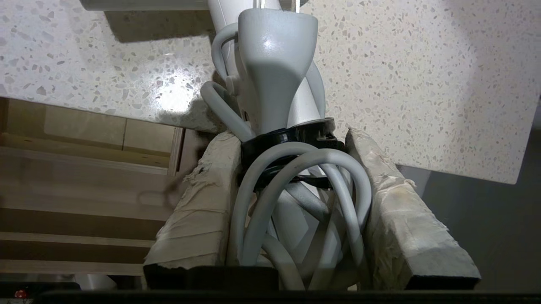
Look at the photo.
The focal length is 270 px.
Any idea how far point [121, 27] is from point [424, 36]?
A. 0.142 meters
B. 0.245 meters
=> B. 0.245 meters
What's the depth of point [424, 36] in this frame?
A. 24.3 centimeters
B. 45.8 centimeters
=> A. 24.3 centimeters
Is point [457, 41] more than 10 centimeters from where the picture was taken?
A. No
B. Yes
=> B. Yes
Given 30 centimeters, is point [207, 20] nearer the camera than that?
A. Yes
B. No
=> A. Yes
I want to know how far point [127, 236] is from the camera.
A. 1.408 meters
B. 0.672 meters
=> B. 0.672 meters
